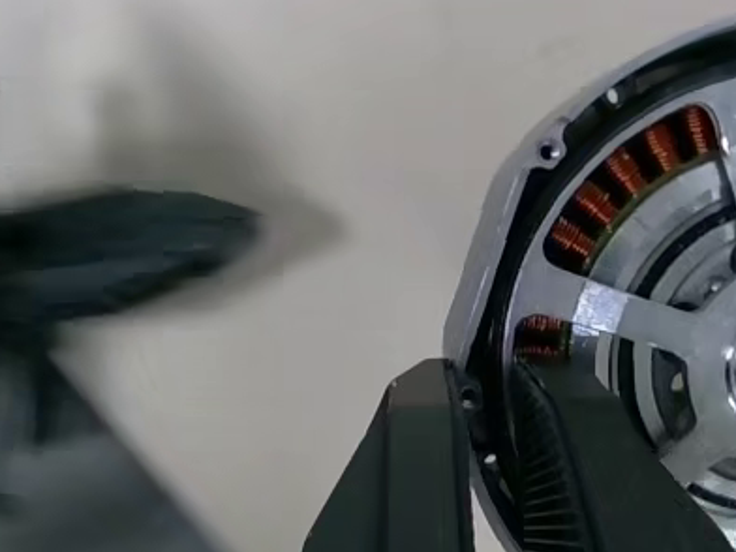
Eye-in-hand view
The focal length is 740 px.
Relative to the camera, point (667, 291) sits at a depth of 94 millimeters.
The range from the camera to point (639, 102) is 92 millimeters.
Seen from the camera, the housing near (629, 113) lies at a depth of 92 millimeters.
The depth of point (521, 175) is 95 millimeters.
